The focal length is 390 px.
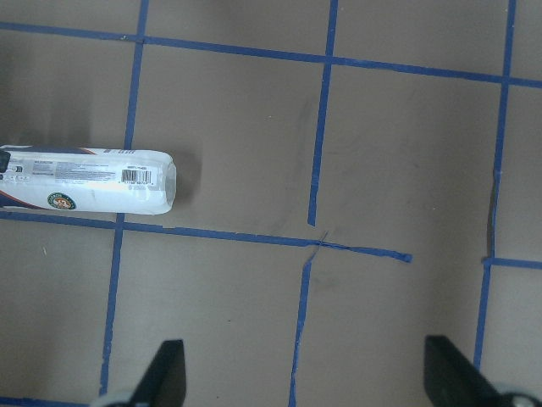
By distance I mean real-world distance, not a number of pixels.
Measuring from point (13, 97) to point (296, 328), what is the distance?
18.33 inches

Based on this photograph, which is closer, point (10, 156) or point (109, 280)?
point (10, 156)

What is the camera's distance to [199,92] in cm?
50.4

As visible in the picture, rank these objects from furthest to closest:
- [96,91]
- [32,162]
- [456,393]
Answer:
1. [96,91]
2. [32,162]
3. [456,393]

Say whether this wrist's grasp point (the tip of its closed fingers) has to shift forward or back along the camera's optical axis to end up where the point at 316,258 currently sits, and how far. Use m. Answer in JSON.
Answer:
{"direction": "forward", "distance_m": 0.349}

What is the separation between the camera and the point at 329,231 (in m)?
0.509

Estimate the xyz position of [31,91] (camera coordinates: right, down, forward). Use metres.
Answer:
(-0.305, -0.145, 0.497)

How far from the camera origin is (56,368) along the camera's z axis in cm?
49.9

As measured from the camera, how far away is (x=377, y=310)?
0.511 metres

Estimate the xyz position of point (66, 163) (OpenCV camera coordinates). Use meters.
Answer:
(-0.226, -0.046, 0.432)

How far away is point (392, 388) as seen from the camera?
512mm

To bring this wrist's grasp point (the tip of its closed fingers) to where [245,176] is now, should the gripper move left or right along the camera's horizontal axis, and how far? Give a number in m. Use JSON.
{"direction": "left", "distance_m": 0.047}

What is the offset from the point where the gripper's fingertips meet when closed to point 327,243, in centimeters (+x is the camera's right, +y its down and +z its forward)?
(5.9, -0.8, 34.9)

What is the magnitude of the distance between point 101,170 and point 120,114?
4.08 inches

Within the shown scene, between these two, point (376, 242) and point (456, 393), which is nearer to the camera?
point (456, 393)

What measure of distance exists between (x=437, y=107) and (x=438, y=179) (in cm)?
9.4

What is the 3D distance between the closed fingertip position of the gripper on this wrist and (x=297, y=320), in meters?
0.360

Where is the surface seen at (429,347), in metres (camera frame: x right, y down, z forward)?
(0.056, 0.051, 0.140)

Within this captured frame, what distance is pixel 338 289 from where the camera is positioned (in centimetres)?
51.0

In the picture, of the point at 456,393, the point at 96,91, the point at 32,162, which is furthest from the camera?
the point at 96,91

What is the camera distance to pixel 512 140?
51.6 cm

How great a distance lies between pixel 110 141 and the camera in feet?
1.644

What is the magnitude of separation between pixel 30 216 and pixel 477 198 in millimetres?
577

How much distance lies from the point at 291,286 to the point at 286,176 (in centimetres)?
14.1

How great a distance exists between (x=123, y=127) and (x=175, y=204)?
119 millimetres

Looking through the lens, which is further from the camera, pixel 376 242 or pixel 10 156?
pixel 376 242

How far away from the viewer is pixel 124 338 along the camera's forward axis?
50.1cm
